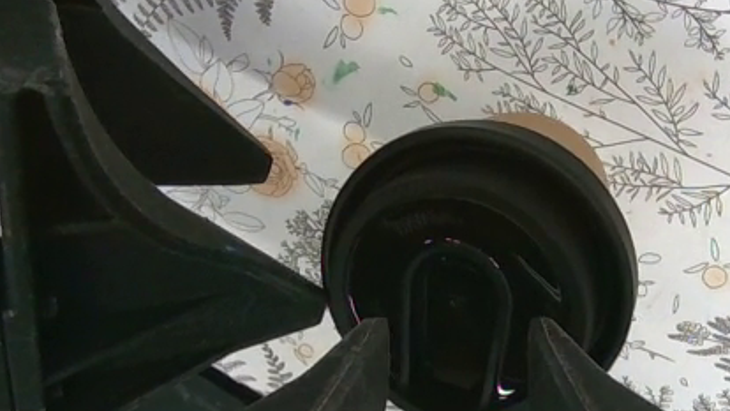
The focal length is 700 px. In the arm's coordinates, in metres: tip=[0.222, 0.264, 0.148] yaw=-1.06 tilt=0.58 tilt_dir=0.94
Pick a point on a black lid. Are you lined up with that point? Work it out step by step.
Black lid: at (471, 230)
Going straight down, the gripper lands at: (482, 293)
Error right in the image ≈ -0.003 m
Error up in the image ≈ 0.015 m
Image right, in the arm's axes = (cos(yaw), sin(yaw)) = (cos(-1.06), sin(-1.06)) = (0.489, -0.872)
Image up, in the arm's axes = (-sin(yaw), cos(yaw)) = (0.872, 0.489)
Move = error right * image right + error up * image up = -0.003 * (0.489, -0.872) + 0.015 * (0.872, 0.489) = (0.012, 0.010) m
Target = tip + move = (0.222, 0.264) + (0.012, 0.010) = (0.234, 0.274) m
Length of the move = sqrt(0.012^2 + 0.010^2) = 0.016 m
Lined up (within 0.02 m)? 0.016 < 0.02, so yes
